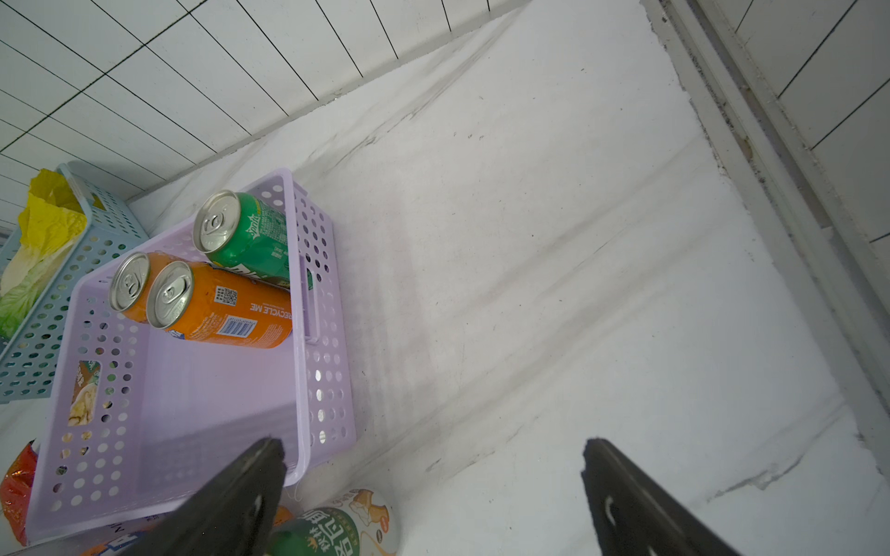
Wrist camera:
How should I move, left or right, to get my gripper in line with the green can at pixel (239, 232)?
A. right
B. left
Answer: B. left
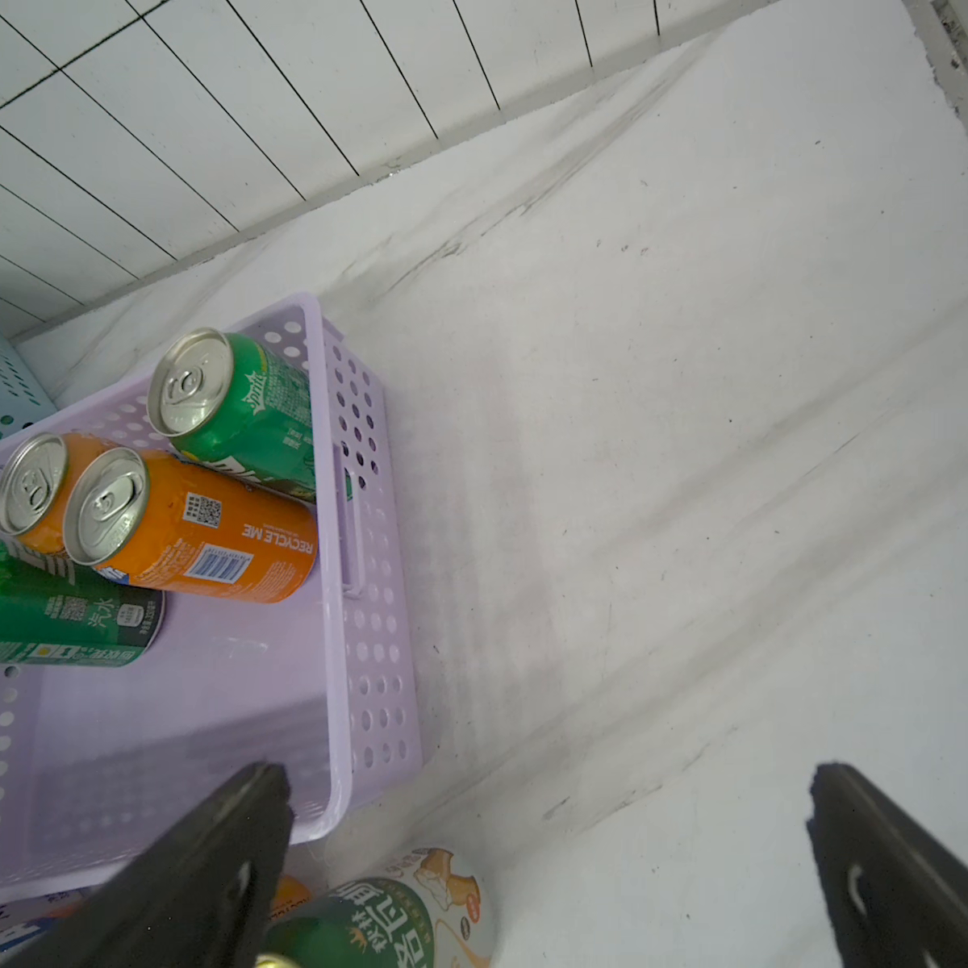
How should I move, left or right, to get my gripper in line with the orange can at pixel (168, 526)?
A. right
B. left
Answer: B. left
